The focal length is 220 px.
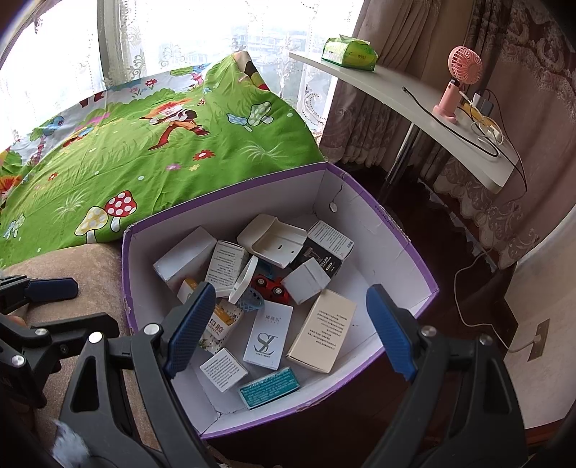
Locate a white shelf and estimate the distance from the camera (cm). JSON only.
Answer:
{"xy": [414, 108], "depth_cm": 34.4}

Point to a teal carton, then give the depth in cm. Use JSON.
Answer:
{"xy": [270, 387], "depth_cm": 20.2}

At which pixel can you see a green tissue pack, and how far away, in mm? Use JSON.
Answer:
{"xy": [349, 54], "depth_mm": 440}

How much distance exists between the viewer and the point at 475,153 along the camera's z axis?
0.277m

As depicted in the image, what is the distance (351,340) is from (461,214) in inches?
54.17

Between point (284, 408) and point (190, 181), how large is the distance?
282 millimetres

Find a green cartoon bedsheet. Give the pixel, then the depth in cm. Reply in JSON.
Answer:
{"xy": [144, 144], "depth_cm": 32.3}

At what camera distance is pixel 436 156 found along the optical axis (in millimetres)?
1134

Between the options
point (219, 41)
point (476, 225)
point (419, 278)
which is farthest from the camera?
point (476, 225)

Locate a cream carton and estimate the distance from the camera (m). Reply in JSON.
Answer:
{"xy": [322, 335], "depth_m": 0.227}

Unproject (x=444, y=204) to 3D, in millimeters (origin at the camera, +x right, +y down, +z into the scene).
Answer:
(1137, -142, 1364)

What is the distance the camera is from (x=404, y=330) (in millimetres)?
70

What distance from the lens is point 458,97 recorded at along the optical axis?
31.9 centimetres

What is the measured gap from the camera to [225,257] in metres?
0.270

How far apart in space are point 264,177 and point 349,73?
14.88 inches

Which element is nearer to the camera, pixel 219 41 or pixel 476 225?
pixel 219 41

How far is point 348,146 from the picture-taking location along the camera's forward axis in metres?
1.079

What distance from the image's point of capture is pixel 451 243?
1157mm

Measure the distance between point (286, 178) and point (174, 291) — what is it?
0.212m

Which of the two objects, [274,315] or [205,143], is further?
[205,143]

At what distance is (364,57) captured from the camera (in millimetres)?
460

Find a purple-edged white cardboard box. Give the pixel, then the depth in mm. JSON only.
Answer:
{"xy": [396, 230], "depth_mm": 255}

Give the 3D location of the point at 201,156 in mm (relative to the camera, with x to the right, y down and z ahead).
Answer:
(-138, -102, 309)
